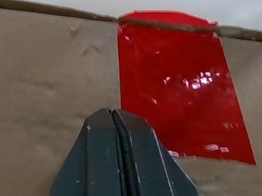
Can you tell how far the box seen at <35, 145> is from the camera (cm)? 9.1 cm
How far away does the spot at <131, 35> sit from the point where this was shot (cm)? 12.6 cm
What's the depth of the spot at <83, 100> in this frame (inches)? 4.1 in
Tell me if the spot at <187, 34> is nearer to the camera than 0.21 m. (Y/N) Y
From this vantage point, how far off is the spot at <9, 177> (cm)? 8.4 cm
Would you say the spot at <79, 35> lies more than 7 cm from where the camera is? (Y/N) Y
